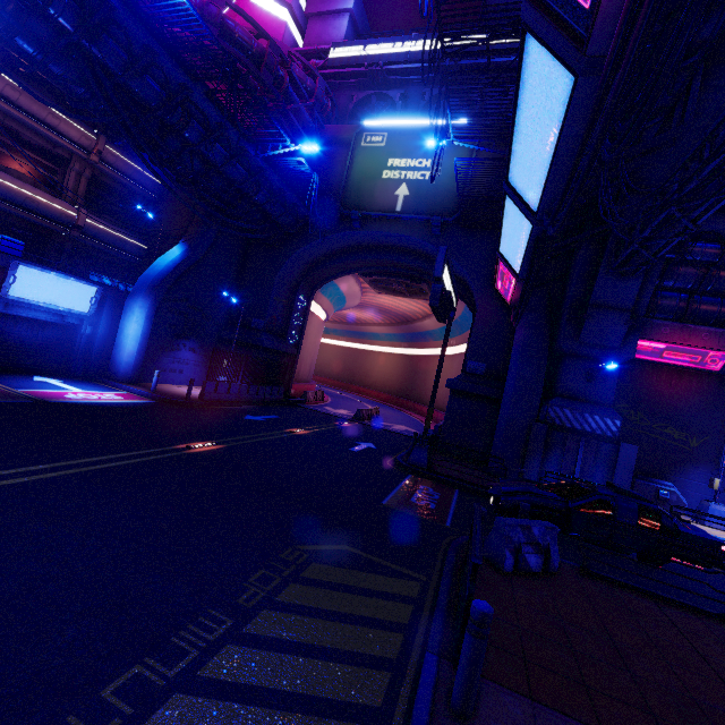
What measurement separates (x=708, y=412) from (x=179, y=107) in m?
27.1

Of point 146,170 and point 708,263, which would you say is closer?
point 708,263

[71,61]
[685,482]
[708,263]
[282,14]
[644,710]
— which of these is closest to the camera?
[644,710]

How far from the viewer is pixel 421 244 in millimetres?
22031

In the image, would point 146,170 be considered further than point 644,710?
Yes

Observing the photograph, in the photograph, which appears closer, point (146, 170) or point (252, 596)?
point (252, 596)

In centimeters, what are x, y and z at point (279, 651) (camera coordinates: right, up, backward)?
(-95, -331, -414)

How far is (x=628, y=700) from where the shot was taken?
4.36 m

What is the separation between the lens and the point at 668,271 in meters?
16.5

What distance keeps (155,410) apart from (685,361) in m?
24.3

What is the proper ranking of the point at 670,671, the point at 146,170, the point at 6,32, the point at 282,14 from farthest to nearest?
the point at 282,14 → the point at 146,170 → the point at 6,32 → the point at 670,671

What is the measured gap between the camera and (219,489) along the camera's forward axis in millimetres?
8305

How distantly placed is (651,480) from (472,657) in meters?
18.1

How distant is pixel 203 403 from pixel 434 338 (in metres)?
31.3

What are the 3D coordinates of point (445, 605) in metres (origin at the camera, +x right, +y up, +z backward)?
(1.25, -3.66, -5.46)

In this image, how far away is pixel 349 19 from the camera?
1069 inches

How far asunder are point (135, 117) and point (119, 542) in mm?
15639

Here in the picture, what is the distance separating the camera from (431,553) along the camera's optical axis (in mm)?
7539

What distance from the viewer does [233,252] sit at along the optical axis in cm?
2438

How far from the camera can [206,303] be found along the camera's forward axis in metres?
23.0

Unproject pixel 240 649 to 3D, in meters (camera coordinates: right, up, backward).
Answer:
(-1.36, -3.21, -4.05)

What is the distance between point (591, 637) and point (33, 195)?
1115 inches

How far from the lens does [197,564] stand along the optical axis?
539 cm
